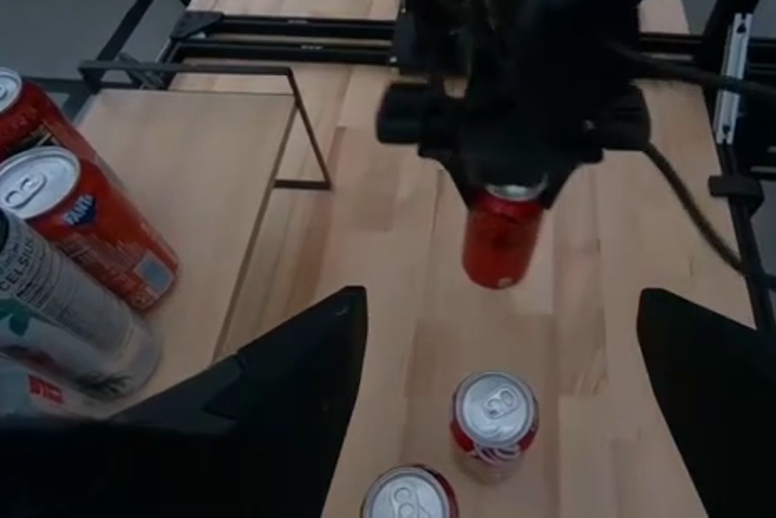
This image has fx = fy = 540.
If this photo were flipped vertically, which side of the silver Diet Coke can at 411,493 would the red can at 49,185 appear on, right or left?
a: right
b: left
b
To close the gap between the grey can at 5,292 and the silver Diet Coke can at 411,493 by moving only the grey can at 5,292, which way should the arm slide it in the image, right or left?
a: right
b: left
a
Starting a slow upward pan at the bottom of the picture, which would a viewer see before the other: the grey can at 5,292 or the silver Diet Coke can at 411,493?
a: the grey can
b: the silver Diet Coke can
b
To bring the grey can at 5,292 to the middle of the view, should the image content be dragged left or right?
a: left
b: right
b
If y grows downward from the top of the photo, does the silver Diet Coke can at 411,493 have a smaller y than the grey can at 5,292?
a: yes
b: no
b
